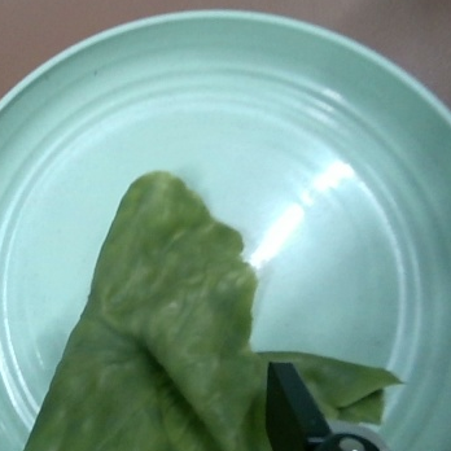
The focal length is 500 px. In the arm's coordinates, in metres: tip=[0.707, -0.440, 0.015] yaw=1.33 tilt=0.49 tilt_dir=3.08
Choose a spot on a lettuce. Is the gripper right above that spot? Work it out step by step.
Lettuce: at (166, 372)
Going straight down, the gripper lands at: (120, 386)
Offset right in the image: about 0.016 m
Offset up in the image: about 0.004 m
Image right, in the arm's axes = (cos(yaw), sin(yaw)) = (cos(1.33), sin(1.33)) = (0.238, 0.971)
Image up, in the arm's axes = (-sin(yaw), cos(yaw)) = (-0.971, 0.238)
Move = offset right * image right + offset up * image up = 0.016 * (0.238, 0.971) + 0.004 * (-0.971, 0.238) = (0.000, 0.016) m
Goal = tip + move = (0.707, -0.440) + (0.000, 0.016) = (0.707, -0.424) m
Length of the move = sqrt(0.000^2 + 0.016^2) = 0.016 m
Lined up (within 0.02 m)? 0.016 < 0.02, so yes
